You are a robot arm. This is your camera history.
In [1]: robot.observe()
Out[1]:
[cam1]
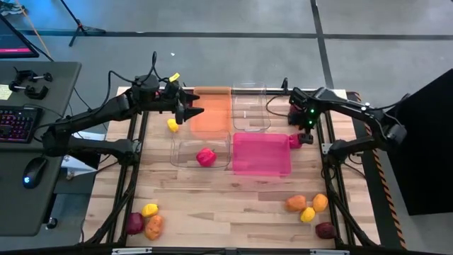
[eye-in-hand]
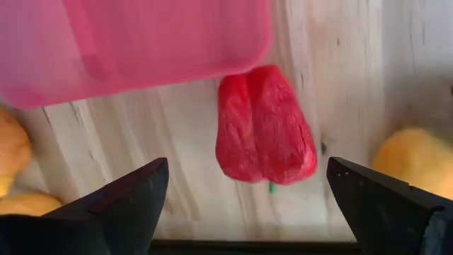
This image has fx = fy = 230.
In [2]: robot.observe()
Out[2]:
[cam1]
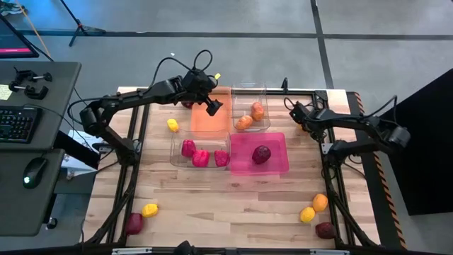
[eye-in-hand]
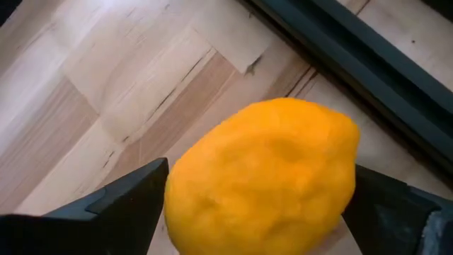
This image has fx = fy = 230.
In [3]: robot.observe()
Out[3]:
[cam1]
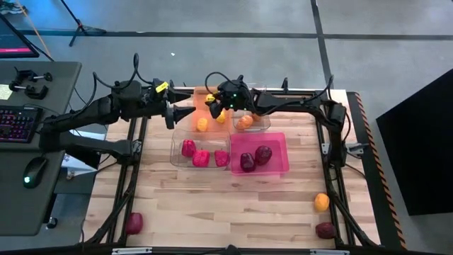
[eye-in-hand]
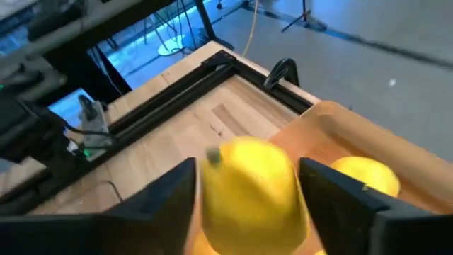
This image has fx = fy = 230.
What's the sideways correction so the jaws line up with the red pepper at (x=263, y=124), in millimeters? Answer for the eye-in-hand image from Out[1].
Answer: right by 8 millimeters
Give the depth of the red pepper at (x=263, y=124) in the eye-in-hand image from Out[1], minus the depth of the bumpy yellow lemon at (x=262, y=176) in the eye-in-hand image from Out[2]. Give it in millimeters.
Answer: 63 millimeters
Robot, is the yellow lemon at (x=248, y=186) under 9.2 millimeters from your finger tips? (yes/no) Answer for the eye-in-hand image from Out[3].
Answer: no
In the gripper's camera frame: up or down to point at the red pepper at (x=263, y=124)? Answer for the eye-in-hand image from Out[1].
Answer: up
